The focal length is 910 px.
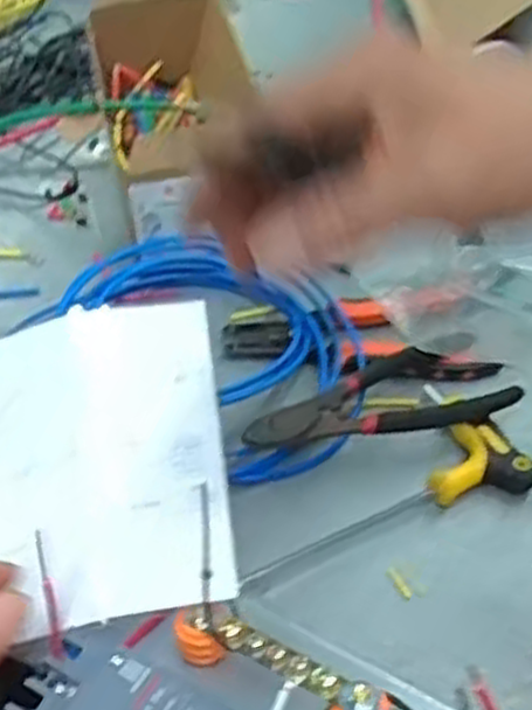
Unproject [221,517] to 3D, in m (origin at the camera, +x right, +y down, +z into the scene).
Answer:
(-0.022, 0.080, 0.439)

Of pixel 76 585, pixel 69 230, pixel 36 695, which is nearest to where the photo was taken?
pixel 36 695

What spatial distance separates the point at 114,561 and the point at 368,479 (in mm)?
159

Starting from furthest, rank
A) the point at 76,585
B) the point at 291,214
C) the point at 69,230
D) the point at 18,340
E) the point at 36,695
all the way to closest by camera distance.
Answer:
1. the point at 69,230
2. the point at 18,340
3. the point at 76,585
4. the point at 36,695
5. the point at 291,214

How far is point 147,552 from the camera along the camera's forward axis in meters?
0.434

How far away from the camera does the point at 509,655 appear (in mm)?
441

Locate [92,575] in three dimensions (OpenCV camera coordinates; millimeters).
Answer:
(-86, 109, 439)

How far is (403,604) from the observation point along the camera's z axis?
461 millimetres

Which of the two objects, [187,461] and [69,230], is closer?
[187,461]

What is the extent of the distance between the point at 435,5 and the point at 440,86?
0.583 meters

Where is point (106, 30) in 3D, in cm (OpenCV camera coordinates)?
(-12.4, -24.9, 73.7)

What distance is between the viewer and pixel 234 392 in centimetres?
53.4

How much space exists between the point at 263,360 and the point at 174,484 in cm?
15.3

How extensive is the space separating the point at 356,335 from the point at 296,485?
0.114 meters

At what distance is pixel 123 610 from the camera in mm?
419

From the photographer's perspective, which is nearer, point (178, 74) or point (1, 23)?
point (178, 74)

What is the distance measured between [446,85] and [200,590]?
9.23 inches

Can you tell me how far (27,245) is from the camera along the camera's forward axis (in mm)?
673

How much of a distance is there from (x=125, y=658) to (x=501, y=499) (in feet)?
0.796

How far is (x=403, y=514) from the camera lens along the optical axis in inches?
19.69

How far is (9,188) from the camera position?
2.369 ft

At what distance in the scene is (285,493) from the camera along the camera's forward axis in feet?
1.662

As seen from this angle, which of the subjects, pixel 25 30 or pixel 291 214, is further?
pixel 25 30
